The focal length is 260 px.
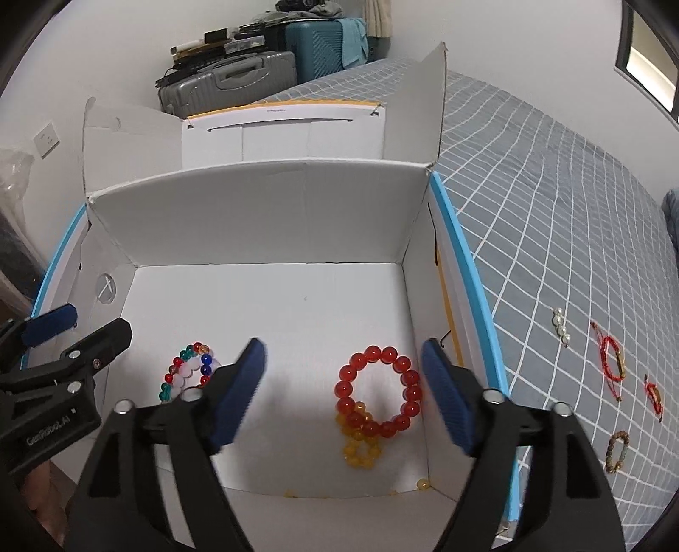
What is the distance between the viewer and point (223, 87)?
54.8 cm

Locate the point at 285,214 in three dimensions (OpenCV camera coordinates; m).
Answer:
(-0.050, -0.052, 0.209)

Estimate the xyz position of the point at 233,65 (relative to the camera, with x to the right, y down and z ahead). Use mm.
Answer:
(-338, -631, 535)

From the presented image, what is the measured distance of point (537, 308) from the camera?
0.806 ft

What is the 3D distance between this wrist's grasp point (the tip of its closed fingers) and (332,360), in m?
0.09

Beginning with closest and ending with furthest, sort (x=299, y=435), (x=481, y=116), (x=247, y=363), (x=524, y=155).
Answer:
(x=247, y=363) < (x=299, y=435) < (x=524, y=155) < (x=481, y=116)

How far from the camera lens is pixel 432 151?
17.3cm

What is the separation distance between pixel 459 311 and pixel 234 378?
0.12m

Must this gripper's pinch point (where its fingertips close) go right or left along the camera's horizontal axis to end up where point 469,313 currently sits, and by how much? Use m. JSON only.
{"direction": "right", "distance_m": 0.061}

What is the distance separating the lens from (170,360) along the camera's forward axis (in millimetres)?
198

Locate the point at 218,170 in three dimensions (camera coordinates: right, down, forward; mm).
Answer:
(-95, -80, 167)

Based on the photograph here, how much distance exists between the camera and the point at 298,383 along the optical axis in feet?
0.65

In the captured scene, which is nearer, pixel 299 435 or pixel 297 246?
pixel 299 435

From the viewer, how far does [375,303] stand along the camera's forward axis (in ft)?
0.80

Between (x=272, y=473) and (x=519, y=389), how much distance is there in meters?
0.23

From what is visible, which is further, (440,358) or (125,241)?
(125,241)

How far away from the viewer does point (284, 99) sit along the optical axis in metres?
0.58

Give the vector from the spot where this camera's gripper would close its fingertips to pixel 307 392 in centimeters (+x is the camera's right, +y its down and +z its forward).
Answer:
(-3.3, 5.7, 6.5)

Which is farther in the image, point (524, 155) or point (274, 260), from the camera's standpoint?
point (524, 155)

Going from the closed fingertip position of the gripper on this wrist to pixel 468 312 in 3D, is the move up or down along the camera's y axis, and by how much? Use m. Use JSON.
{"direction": "up", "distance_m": 0.018}

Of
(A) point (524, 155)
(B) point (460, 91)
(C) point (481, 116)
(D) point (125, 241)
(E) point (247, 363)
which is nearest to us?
(E) point (247, 363)

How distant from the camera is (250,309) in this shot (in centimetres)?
23.4

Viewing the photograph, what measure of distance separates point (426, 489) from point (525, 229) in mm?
367

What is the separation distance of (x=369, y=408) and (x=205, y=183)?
22.0cm

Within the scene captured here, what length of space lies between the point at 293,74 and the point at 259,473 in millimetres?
1017

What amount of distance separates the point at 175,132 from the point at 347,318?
39.9 cm

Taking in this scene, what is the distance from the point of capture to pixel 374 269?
263mm
